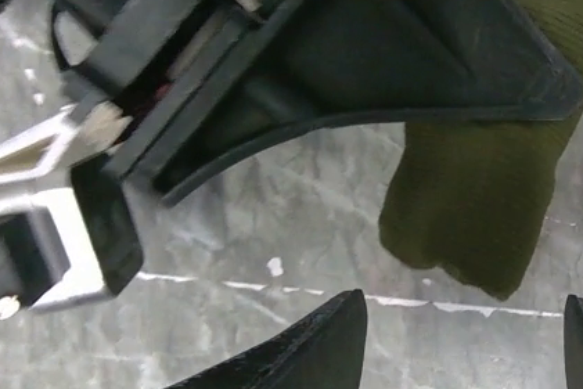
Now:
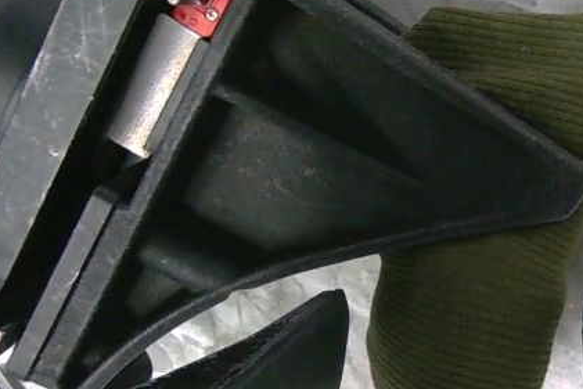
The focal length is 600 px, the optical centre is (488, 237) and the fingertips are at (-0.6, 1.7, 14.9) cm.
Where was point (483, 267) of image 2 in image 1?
[496, 148]
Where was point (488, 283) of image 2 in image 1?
[498, 161]
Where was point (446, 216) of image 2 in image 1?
[479, 101]
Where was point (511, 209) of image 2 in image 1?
[527, 104]
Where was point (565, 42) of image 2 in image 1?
out of view
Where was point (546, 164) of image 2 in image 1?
[558, 71]
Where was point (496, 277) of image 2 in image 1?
[505, 158]
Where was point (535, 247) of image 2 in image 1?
[538, 140]
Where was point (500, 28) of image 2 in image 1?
out of view
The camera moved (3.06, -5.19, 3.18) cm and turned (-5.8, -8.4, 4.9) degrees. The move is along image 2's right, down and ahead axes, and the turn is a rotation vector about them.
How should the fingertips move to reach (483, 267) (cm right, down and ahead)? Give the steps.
Match in image 1: (496, 148)
Lens distortion: small
Without the rotation = (496, 148) rotated by (5.8, 8.4, -4.9) degrees = (575, 79)
Shift in y = 79 - 267 = -188 px
Pixels from centre = 79 - 237 = -158 px
Depth = (focal length * move down - pixels from centre * move ahead) / shift = (600 * (-5.19) - (-158) * 3.18) / (-188) = (-3114 - (-502.44)) / (-188) = -2611.56 / (-188) = 13.9 cm
Right of the camera = (x - centre x) * depth / focal length = (483 - 488) * 13.9 / 600 = -0.1 cm
Down from the camera = (y - centre y) * depth / focal length = (267 - 237) * 13.9 / 600 = 0.7 cm
From the fingertips = (right, down, depth) - fingertips = (-0.1, 0.7, 13.9) - (-0.6, 1.7, 14.9) = (0.5, -1.0, -1.0) cm
Between the fingers? maybe
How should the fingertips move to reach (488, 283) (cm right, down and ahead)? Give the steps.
Match in image 1: (498, 161)
Lens distortion: small
Without the rotation = (498, 161) rotated by (5.8, 8.4, -4.9) degrees = (578, 92)
Shift in y = 92 - 283 = -191 px
Pixels from centre = 92 - 237 = -145 px
Depth = (focal length * move down - pixels from centre * move ahead) / shift = (600 * (-5.19) - (-145) * 3.18) / (-191) = (-3114 - (-461.1)) / (-191) = -2652.9 / (-191) = 13.9 cm
Right of the camera = (x - centre x) * depth / focal length = (488 - 488) * 13.9 / 600 = 0.0 cm
Down from the camera = (y - centre y) * depth / focal length = (283 - 237) * 13.9 / 600 = 1.1 cm
From the fingertips = (right, down, depth) - fingertips = (0.0, 1.1, 13.9) - (-0.6, 1.7, 14.9) = (0.6, -0.6, -1.0) cm
Between the fingers? maybe
